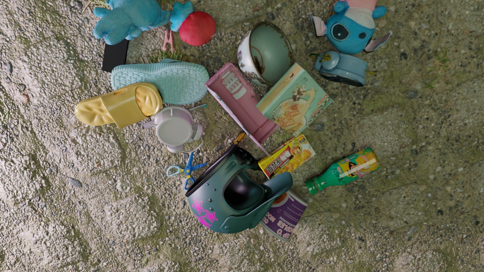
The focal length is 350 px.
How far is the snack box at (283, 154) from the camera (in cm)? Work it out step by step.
Opposite edges: (264, 174), (309, 143)
True span ≈ 15.4 cm
Span in the image = √((309 - 264)² + (174 - 143)²) = 55 px
Distance = focal length × true span / span in the image = 350 × 15.4 / 55 = 98.0 cm
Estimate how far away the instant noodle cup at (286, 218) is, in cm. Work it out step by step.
Opposite edges: (298, 195), (271, 234)
True span ≈ 13.8 cm
Span in the image = √((298 - 271)² + (234 - 195)²) = 47 px
Distance = focal length × true span / span in the image = 350 × 13.8 / 47 = 102.8 cm
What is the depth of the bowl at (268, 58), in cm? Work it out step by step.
Opposite edges: (285, 34), (244, 75)
True span ≈ 14.6 cm
Span in the image = √((285 - 244)² + (75 - 34)²) = 58 px
Distance = focal length × true span / span in the image = 350 × 14.6 / 58 = 88.1 cm
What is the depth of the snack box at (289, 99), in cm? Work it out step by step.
Opposite edges: (269, 119), (312, 77)
True span ≈ 15.3 cm
Span in the image = √((312 - 269)² + (119 - 77)²) = 60 px
Distance = focal length × true span / span in the image = 350 × 15.3 / 60 = 89.2 cm
